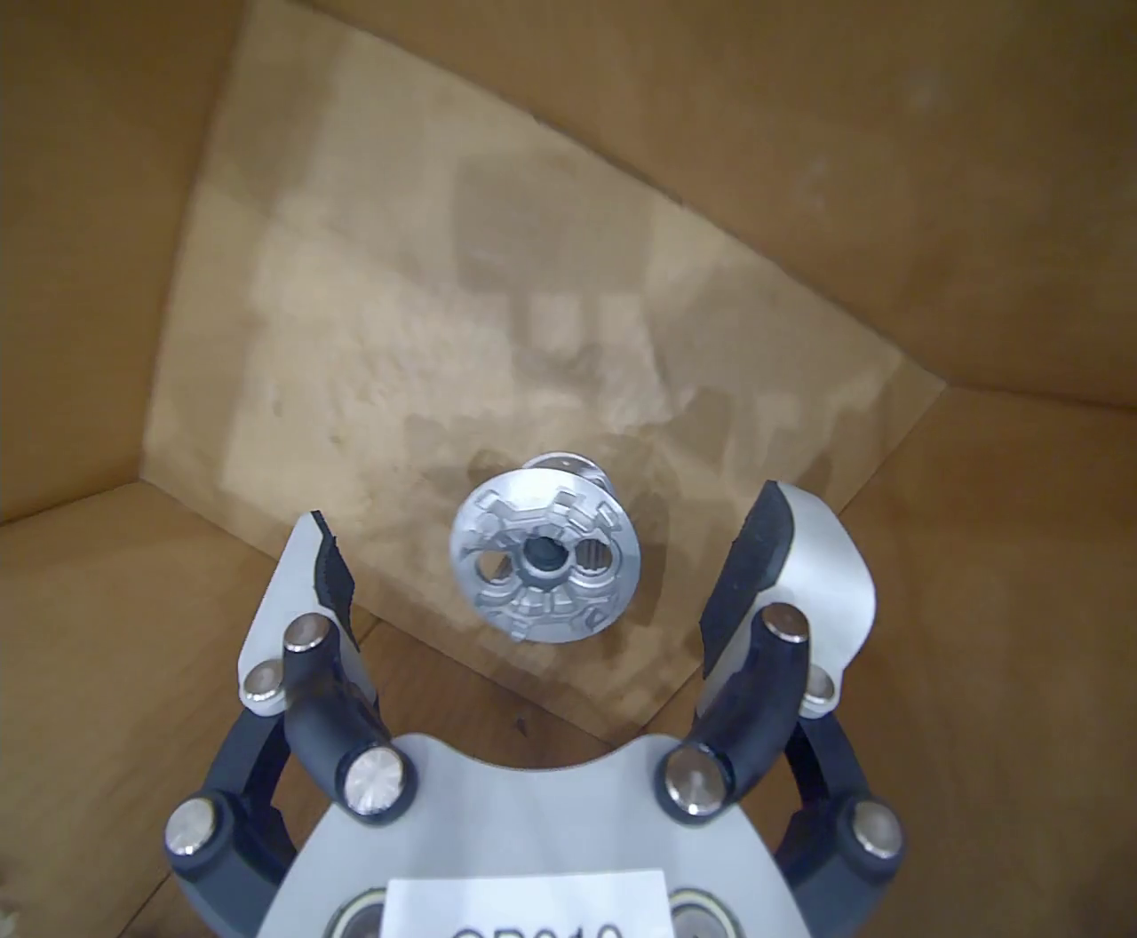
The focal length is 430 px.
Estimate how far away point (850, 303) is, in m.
0.145
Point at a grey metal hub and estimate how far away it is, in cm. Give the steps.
Pixel: (554, 526)
Opposite edges: (466, 594), (626, 514)
Span in pixels = √((626 - 466)² + (594 - 514)²) = 179 px
True span ≈ 5.9 cm
Distance from the camera = focal length × true span / span in pixels = 430 × 5.9 / 179 = 14.2 cm
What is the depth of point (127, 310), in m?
0.155
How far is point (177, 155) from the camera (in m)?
0.139
